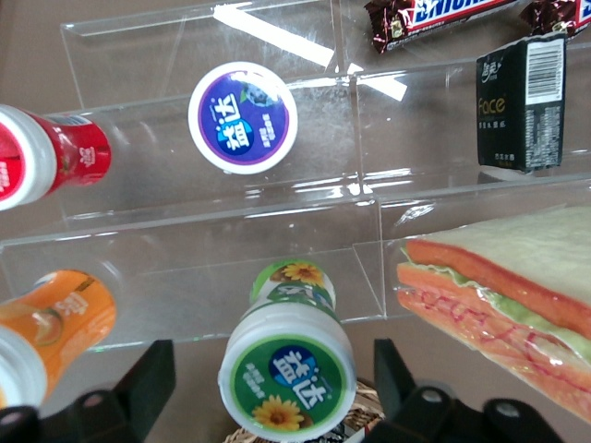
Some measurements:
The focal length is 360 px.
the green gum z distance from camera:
139 millimeters
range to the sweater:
no sweater visible
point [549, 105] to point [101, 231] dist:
272 millimeters
